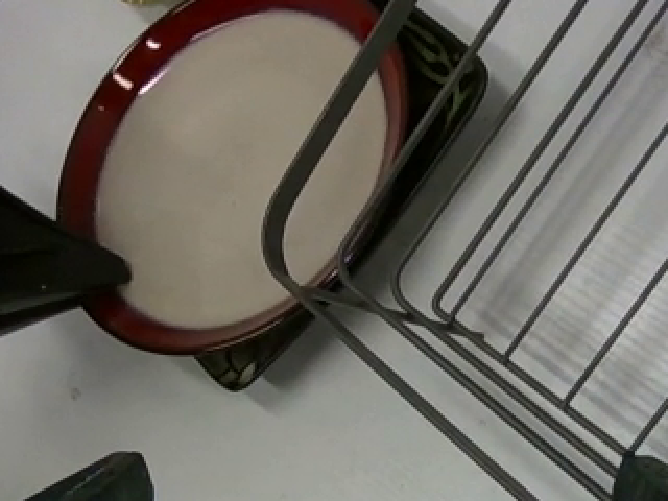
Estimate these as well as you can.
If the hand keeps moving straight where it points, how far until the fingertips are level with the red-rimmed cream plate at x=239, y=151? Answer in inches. 10.5
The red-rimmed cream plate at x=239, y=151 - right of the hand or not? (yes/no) No
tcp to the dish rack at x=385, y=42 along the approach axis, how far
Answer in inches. 7.1
